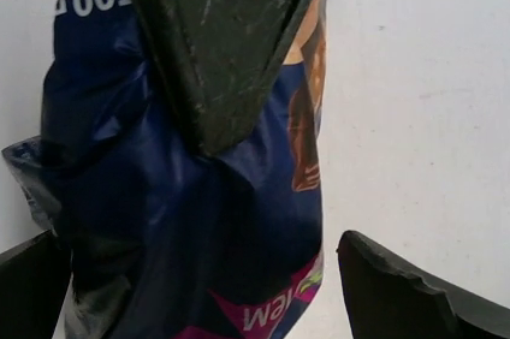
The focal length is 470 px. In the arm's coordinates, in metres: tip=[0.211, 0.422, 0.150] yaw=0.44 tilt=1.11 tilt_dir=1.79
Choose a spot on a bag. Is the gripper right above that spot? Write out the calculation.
Bag: pixel (195, 248)
Where the gripper would land: (204, 241)
Offset right in the picture ≈ -0.019 m
Offset up in the picture ≈ -0.004 m
Picture right, in the arm's axes = (cos(yaw), sin(yaw)) = (cos(0.44), sin(0.44)) = (0.905, 0.426)
Picture up, in the arm's axes = (-sin(yaw), cos(yaw)) = (-0.426, 0.905)
Move = offset right × picture right + offset up × picture up = -0.019 × (0.905, 0.426) + (-0.004) × (-0.426, 0.905) = (-0.015, -0.012) m
Goal = tip + move = (0.211, 0.422) + (-0.015, -0.012) = (0.196, 0.410) m
Distance to move = √((-0.015)² + (-0.012)²) = 0.019 m
Lined up (within 0.02 m)? 0.019 < 0.02, so yes
